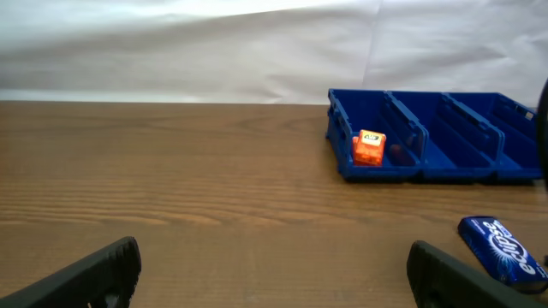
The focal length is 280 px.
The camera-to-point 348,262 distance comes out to 281 millimeters.
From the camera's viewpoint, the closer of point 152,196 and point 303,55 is point 152,196.
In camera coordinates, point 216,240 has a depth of 300 millimeters.
